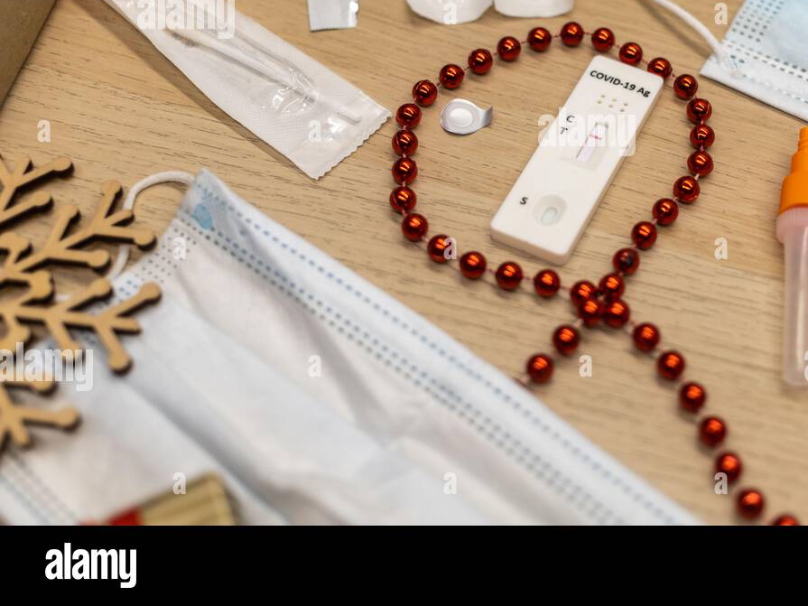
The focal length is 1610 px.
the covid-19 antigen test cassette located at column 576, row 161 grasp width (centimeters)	2.2
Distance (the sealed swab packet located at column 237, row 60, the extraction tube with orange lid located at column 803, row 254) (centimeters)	16.7
